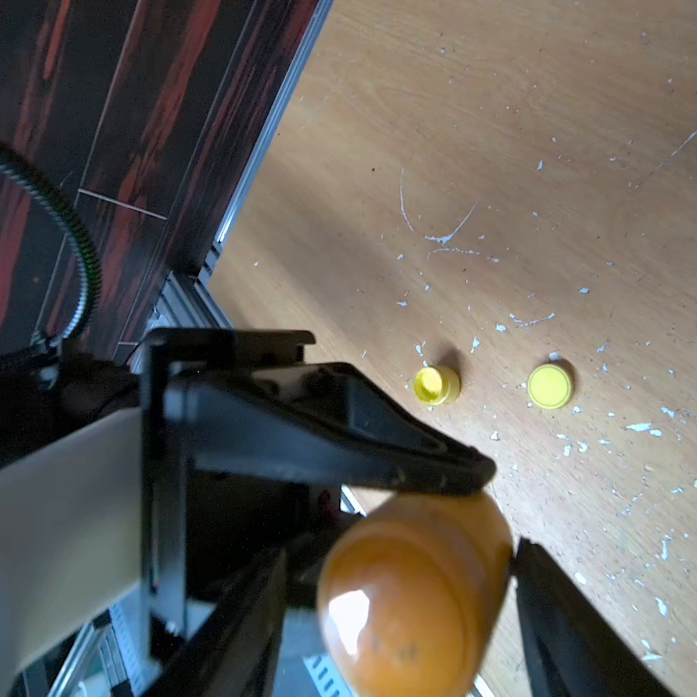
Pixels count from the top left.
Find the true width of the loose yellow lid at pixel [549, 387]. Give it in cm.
It measures about 3.3 centimeters.
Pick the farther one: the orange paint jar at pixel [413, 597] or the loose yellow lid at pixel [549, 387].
The loose yellow lid is more distant.
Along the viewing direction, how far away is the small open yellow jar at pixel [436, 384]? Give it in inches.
The camera is 13.3 inches from the small open yellow jar at pixel [436, 384].
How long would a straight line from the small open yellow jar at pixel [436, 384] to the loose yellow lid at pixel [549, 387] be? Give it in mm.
About 90 millimeters, straight-line.
